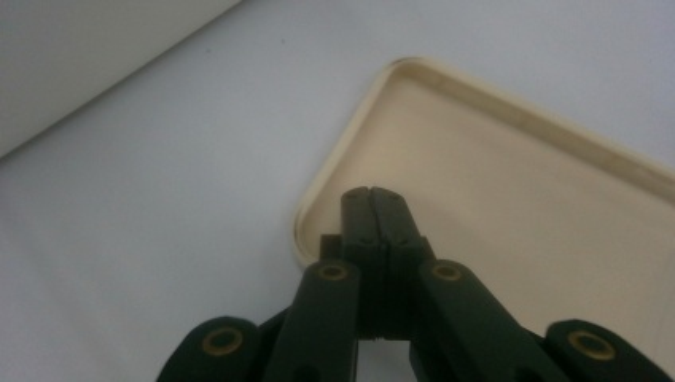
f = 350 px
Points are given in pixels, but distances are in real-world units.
| the spot at (x=156, y=139) / the spot at (x=42, y=182) distance | 4.1 centimetres |
| the spot at (x=42, y=182) depth from viewpoint | 11.8 centimetres |
| depth at the spot at (x=225, y=31) | 13.3 centimetres |
